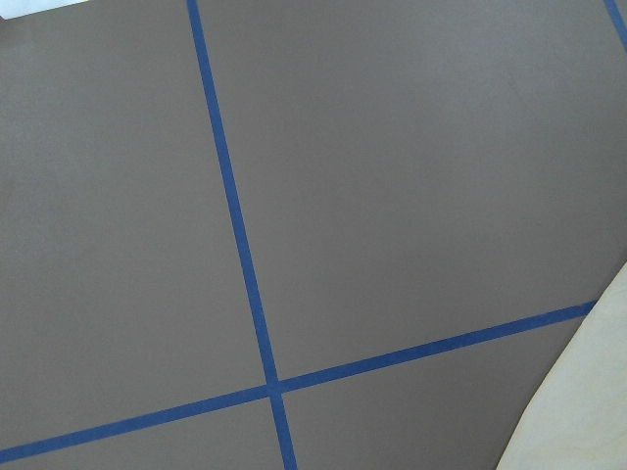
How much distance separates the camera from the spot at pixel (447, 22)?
Somewhere near 44.1 cm.
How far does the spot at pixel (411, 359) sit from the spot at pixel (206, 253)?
It comes to 19.7 cm.
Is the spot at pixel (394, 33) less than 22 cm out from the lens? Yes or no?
no
